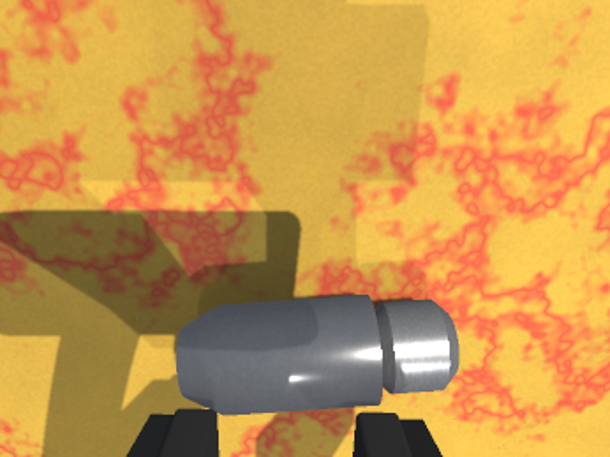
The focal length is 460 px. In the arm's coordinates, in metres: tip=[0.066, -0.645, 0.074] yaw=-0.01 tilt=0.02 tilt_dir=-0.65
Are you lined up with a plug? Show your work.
Plug: pixel (314, 353)
Where the gripper would land: (285, 411)
Gap right in the picture ≈ 0.004 m
Gap up in the picture ≈ 0.014 m
Picture right, in the arm's axes = (cos(yaw), sin(yaw)) = (cos(-0.01), sin(-0.01)) = (1.000, -0.010)
Picture up, in the arm's axes = (-sin(yaw), cos(yaw)) = (0.010, 1.000)
Move = gap right × picture right + gap up × picture up = 0.004 × (1.000, -0.010) + 0.014 × (0.010, 1.000) = (0.004, 0.014) m
Target = tip + move = (0.066, -0.645) + (0.004, 0.014) = (0.070, -0.631) m
Distance to move = √(0.004² + 0.014²) = 0.015 m
Lined up (within 0.02 m)? 0.015 < 0.02, so yes
